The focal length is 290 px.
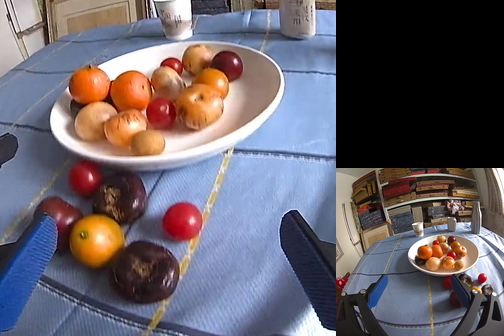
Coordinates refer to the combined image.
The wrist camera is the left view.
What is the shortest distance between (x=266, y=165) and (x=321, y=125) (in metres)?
0.080

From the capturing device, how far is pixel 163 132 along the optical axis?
0.925 feet

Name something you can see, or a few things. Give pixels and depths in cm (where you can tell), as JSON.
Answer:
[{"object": "cup", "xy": [174, 16], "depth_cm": 47.2}, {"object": "white bowl", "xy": [256, 101]}, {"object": "woven blue tablecloth", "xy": [331, 190], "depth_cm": 19.8}, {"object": "cherry tomato", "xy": [181, 220], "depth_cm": 18.8}]

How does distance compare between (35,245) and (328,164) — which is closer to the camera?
(35,245)

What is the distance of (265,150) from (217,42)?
7.77 inches

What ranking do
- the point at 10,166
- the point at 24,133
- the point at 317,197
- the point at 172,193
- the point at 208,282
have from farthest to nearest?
the point at 24,133
the point at 10,166
the point at 172,193
the point at 317,197
the point at 208,282

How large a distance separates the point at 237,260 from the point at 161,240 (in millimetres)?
56

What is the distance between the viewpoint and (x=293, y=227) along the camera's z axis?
0.098 m

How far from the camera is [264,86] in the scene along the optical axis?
0.944ft

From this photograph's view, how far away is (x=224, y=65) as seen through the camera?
12.40 inches

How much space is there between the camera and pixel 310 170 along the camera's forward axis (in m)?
0.219

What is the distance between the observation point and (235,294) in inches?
6.35

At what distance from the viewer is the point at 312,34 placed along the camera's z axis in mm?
408

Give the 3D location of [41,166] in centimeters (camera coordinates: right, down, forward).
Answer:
(-13.8, 0.2, 29.4)

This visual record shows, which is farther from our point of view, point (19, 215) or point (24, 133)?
point (24, 133)

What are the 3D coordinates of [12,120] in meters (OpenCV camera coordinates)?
(-0.242, -0.068, 0.397)

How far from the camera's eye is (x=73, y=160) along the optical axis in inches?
11.41

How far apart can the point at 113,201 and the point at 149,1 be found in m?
1.314
